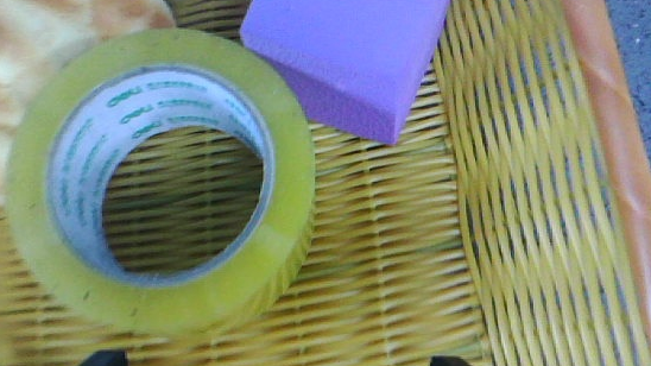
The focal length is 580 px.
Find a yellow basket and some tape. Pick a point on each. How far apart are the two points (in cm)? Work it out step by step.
Yellow basket: pixel (492, 240), depth ≈ 22.5 cm
Tape: pixel (152, 82), depth ≈ 22.2 cm
Offset in the image plane ≈ 14.3 cm
Depth offset = 22.5 − 22.2 = 0.3 cm
Total distance = √(offset in the image plane² + depth offset²) = √(14.3² + 0.3²) = 14.3 cm
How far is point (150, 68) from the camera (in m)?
0.218
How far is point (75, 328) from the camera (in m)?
0.243
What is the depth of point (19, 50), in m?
0.233
